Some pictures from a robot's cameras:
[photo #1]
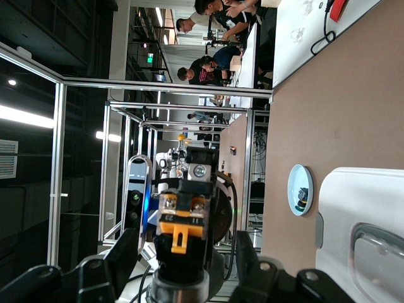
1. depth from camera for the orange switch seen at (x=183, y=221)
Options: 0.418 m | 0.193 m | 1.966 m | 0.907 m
0.193 m
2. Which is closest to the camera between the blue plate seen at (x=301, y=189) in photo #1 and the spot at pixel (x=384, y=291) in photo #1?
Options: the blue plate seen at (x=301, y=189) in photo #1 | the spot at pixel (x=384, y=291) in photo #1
the spot at pixel (x=384, y=291) in photo #1
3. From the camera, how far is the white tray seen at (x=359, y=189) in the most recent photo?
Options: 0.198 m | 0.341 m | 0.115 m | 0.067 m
0.341 m
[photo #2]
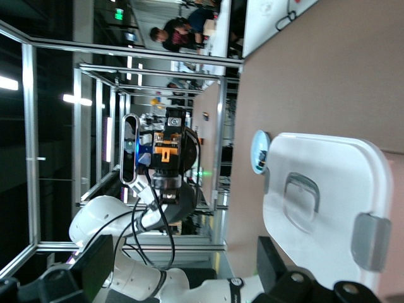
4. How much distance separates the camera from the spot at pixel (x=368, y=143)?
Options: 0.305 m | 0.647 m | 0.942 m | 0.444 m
0.305 m
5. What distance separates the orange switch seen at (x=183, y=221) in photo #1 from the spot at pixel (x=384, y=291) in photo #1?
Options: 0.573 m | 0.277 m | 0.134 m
0.277 m
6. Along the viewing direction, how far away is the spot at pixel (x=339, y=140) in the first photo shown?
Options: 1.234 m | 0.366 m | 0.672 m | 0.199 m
0.672 m
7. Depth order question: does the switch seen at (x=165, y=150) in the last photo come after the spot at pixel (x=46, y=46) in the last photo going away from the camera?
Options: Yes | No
No
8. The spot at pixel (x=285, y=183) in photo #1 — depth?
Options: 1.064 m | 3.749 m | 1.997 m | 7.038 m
1.064 m
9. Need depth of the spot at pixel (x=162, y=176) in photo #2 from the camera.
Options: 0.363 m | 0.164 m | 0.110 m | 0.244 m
0.363 m
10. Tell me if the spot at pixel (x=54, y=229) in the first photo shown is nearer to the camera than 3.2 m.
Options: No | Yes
Yes
